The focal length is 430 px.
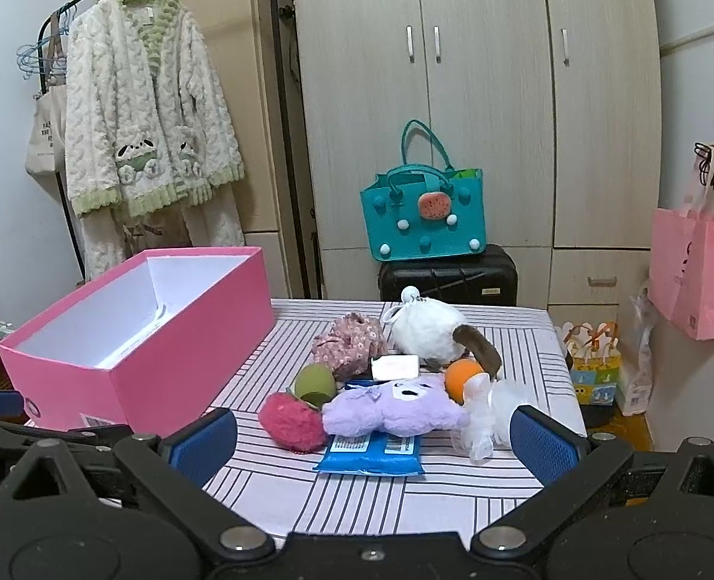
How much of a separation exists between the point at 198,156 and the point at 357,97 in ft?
1.669

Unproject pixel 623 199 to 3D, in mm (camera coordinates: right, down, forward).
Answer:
(780, -277, 1099)

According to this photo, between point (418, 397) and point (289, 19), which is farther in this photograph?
point (289, 19)

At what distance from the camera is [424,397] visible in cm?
31.8

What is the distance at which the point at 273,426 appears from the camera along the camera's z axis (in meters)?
0.342

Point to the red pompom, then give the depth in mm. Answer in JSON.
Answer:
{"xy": [292, 421], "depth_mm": 339}

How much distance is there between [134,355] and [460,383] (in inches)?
11.05

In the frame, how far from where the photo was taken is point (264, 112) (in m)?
1.300

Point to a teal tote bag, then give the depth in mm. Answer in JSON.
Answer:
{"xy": [424, 217], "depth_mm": 1042}

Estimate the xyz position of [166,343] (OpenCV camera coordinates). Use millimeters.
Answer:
(-168, 45, 357)

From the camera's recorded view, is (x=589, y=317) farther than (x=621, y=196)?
Yes

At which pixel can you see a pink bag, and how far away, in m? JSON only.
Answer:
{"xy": [687, 270], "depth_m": 0.790}

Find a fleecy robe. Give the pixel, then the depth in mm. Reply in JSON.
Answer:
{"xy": [149, 105], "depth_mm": 1005}

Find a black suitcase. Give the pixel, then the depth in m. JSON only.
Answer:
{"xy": [446, 275], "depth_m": 1.065}

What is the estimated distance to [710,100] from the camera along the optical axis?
2.376 feet

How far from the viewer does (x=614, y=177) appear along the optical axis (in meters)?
1.081

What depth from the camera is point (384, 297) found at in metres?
1.119

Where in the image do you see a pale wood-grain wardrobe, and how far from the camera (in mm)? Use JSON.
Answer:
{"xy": [472, 82], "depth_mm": 1065}

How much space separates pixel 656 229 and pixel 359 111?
34.15 inches

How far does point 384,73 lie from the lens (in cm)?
110.0

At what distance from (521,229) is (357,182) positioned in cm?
49.4

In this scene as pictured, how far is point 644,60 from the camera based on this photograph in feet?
3.023
